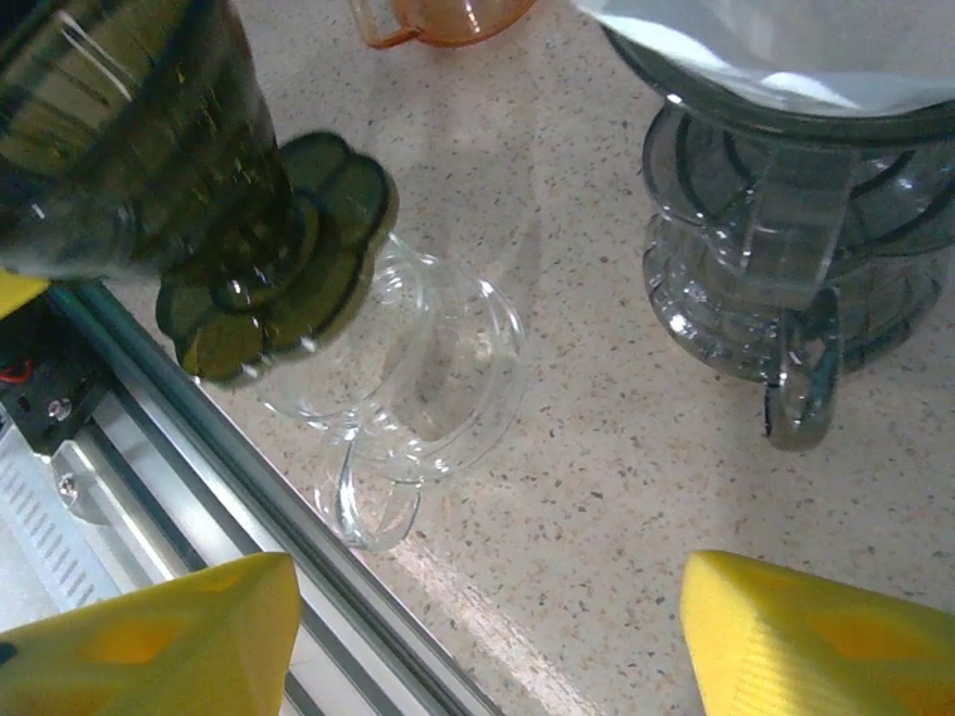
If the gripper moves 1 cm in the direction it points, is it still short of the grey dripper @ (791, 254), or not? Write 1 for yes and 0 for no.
1
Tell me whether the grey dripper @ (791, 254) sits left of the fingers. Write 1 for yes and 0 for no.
0
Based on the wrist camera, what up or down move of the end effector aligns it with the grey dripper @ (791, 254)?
4.5 cm up
